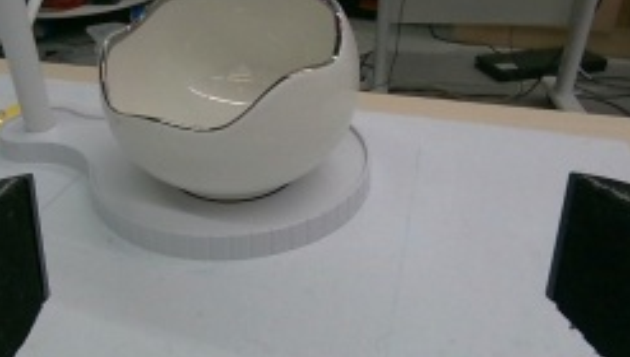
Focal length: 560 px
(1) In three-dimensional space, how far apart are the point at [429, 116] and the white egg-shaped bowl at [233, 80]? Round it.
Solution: roughly 18 centimeters
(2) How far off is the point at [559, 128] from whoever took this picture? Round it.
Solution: roughly 43 centimeters
